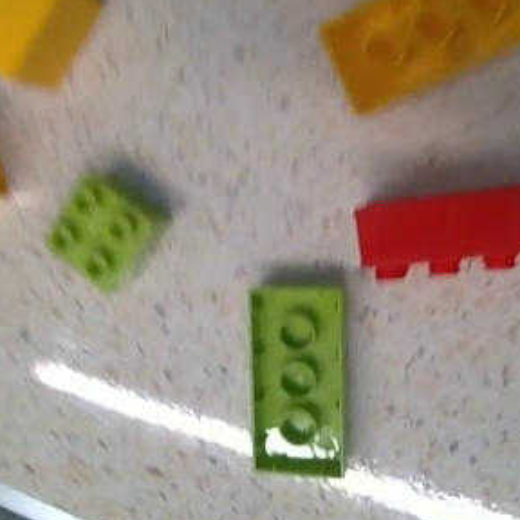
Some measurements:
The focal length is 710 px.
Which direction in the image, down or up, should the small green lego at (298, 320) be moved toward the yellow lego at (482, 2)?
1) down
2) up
2

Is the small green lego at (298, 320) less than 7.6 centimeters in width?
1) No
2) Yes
2

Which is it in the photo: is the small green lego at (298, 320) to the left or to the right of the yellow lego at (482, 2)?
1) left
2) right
1

